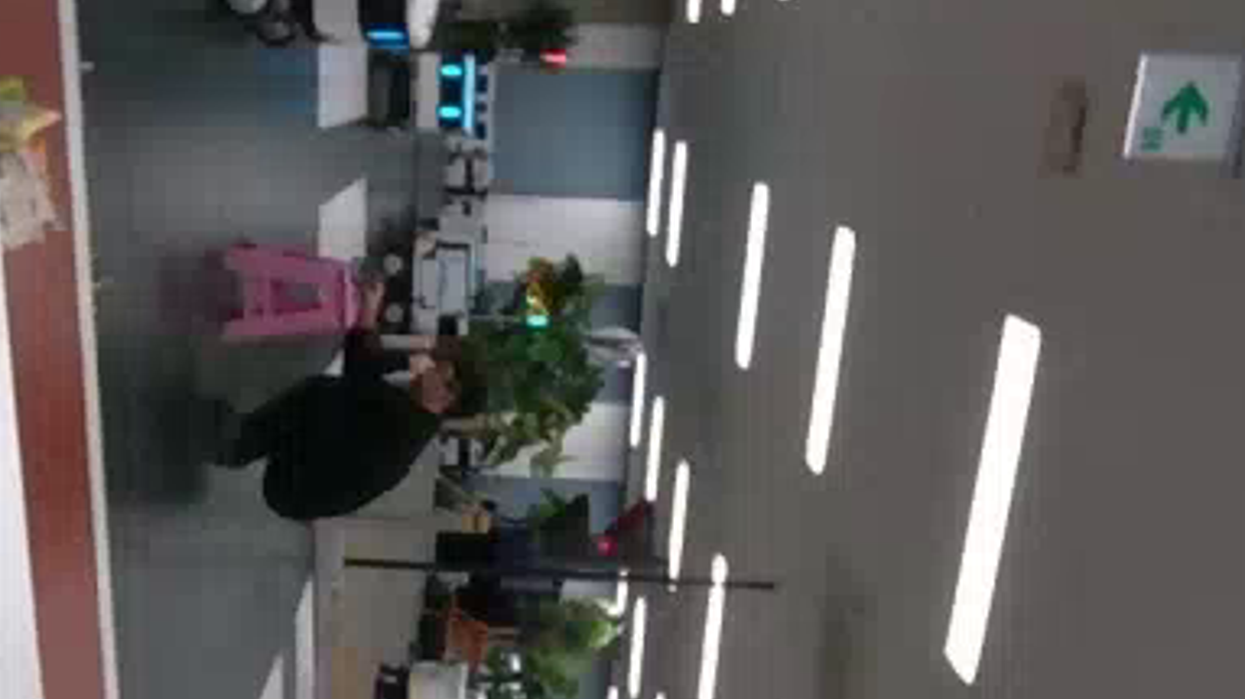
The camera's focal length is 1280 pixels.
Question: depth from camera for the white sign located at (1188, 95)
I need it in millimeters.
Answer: 2852 mm

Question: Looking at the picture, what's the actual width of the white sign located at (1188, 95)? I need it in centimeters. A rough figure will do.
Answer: 23 cm

